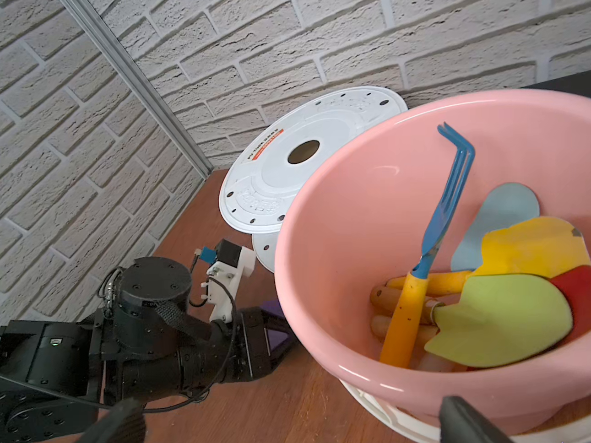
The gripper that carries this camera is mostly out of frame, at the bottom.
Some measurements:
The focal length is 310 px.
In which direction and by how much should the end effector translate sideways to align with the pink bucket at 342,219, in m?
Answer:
Measured left/right from the fingertips, the pink bucket at 342,219 sits 0.044m right.
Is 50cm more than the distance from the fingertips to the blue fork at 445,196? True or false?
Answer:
true
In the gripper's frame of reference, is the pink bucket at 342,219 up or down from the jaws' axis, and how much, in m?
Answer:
The up/down offset of the pink bucket at 342,219 from the tool axis, in the end effector's frame, is 0.022m down.
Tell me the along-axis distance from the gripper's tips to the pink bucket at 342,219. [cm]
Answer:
In the gripper's forward direction, the gap from the tips to the pink bucket at 342,219 measures 19.9cm.
